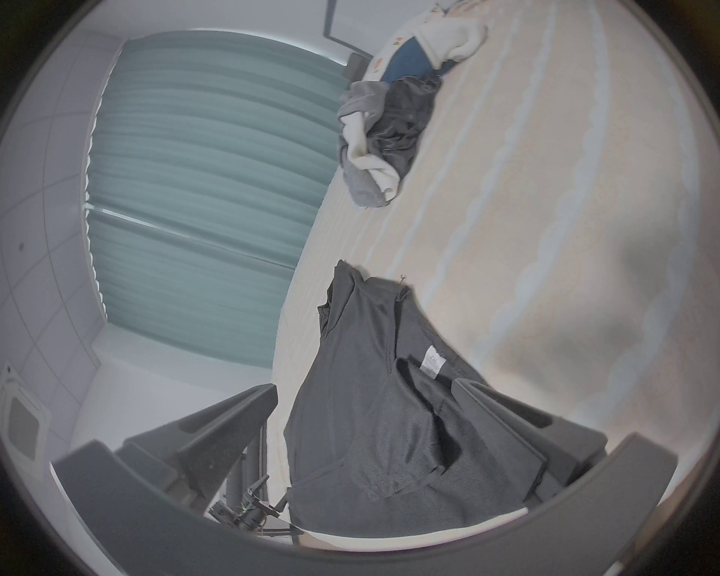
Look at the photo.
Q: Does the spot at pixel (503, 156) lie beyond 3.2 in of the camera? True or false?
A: true
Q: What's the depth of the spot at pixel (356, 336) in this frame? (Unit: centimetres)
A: 28.0 cm
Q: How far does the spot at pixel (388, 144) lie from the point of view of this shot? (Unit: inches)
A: 9.9 in
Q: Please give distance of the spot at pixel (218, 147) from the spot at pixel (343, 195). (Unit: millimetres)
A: 1280 mm
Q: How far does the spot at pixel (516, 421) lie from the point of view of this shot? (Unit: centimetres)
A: 4.6 cm
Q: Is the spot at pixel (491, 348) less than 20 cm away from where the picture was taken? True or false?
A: true
